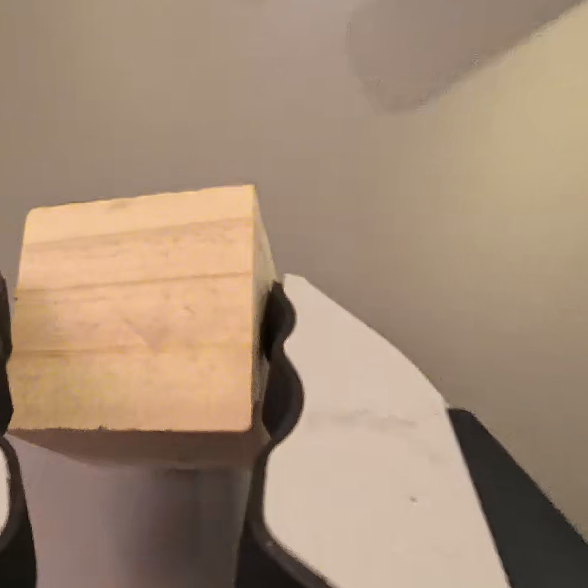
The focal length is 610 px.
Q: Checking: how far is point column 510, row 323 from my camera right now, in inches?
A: Point column 510, row 323 sits about 7.7 inches away.
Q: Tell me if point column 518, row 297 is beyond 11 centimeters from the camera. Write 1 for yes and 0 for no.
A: 1
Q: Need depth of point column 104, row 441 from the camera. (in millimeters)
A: Estimated at 120 millimeters.
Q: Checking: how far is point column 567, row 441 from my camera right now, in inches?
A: Point column 567, row 441 sits about 7.1 inches away.
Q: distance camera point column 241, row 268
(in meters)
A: I'd say 0.121 meters.
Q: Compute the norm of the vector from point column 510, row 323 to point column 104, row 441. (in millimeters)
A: I get 124 millimeters.
